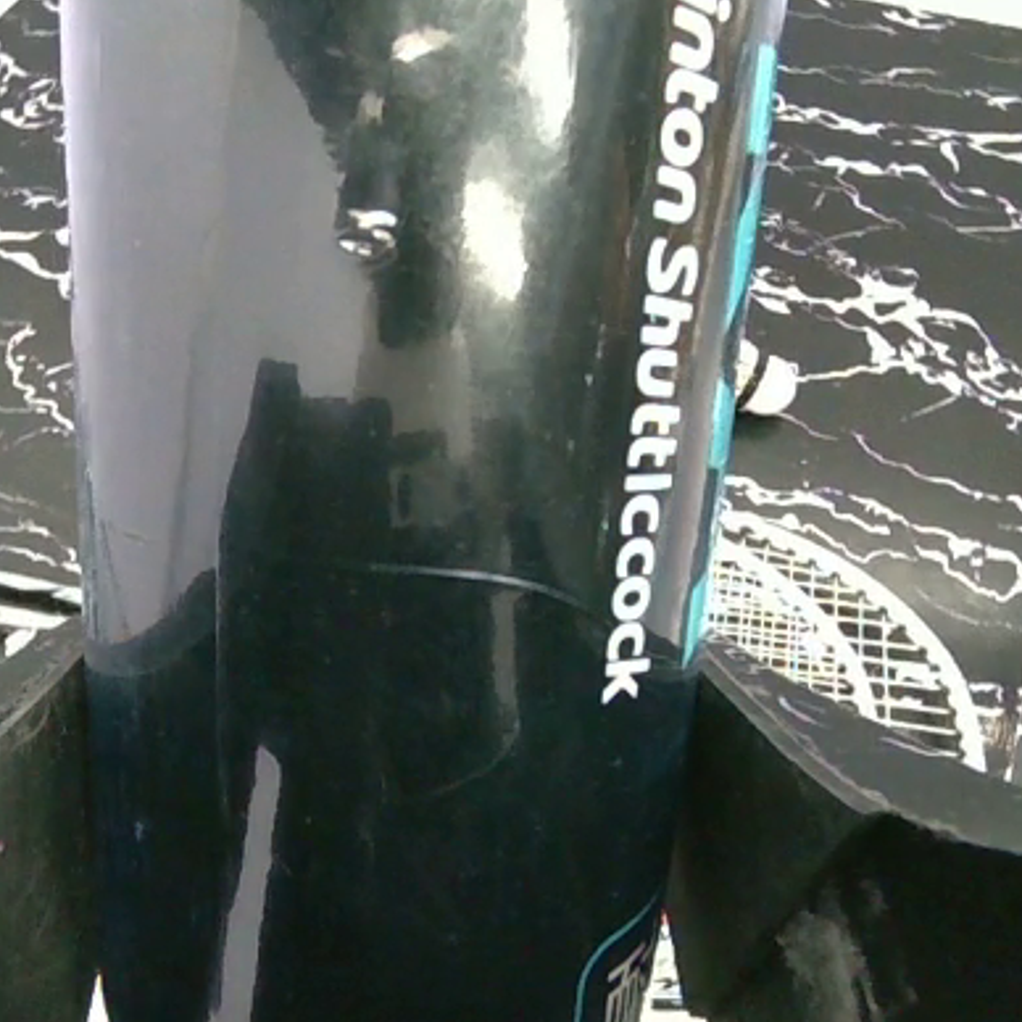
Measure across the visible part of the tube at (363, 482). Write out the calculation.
Real span ≈ 5.8 cm
Edges: (82, 482), (720, 482)
Span in pixels = 720 − 82 = 638 px
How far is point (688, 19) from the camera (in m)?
0.08
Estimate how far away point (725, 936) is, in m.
0.11
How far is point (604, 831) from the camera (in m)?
0.09
